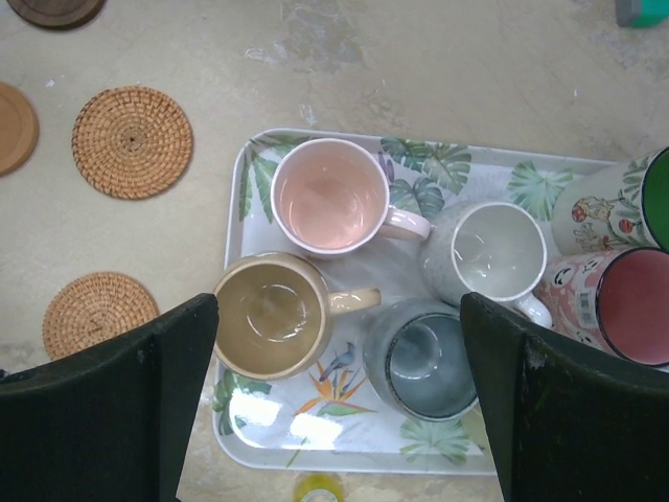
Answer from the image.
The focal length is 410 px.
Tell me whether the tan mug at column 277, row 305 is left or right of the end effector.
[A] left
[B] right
A
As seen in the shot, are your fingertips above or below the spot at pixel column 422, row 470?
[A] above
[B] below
A
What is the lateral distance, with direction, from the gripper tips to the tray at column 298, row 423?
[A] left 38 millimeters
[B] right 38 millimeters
A
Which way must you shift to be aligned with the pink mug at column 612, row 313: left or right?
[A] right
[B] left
A
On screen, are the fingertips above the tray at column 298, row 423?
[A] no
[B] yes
B
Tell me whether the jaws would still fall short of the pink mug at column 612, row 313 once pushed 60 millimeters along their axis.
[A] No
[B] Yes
B
